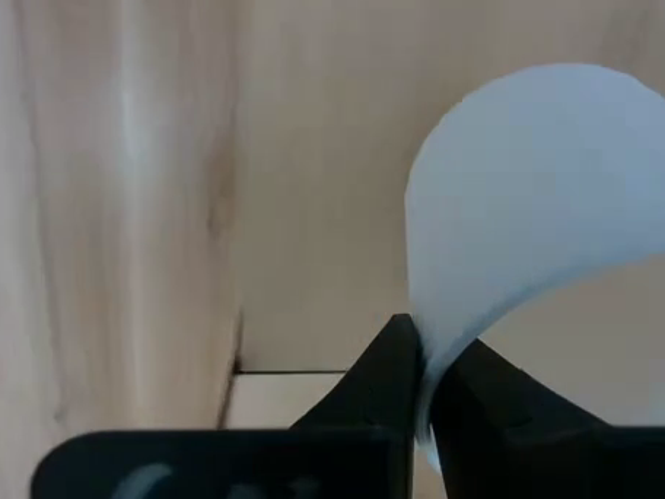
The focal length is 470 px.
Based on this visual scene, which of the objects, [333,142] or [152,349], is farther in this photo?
[152,349]

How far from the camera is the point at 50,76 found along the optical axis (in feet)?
0.585

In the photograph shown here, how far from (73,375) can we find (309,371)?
0.104 metres

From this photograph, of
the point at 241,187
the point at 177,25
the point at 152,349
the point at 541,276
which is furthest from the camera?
the point at 152,349

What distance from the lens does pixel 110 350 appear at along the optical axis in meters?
0.216

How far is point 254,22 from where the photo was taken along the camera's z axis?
17.8 cm

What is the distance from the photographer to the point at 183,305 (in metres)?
0.212

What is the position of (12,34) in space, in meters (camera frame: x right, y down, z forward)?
(-0.110, -0.075, 0.173)

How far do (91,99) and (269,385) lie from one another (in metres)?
0.142

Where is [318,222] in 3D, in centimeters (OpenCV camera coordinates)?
(-0.5, -1.2, 20.6)

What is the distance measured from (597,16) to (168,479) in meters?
0.225

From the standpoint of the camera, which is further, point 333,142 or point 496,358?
point 333,142

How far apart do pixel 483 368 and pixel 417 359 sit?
0.49 inches

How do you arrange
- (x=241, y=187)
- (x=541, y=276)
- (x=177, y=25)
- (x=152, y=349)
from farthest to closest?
(x=152, y=349) > (x=241, y=187) > (x=177, y=25) > (x=541, y=276)

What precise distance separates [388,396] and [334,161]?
143 mm

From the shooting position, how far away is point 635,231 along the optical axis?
0.227 ft

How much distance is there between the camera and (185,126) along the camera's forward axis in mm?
188

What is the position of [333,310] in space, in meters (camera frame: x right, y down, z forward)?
(0.001, 0.028, 0.220)

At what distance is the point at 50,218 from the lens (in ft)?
0.639

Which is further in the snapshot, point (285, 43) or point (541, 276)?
point (285, 43)

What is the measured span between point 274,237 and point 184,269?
41 mm

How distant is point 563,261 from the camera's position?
0.235ft

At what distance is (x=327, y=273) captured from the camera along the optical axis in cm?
21.3
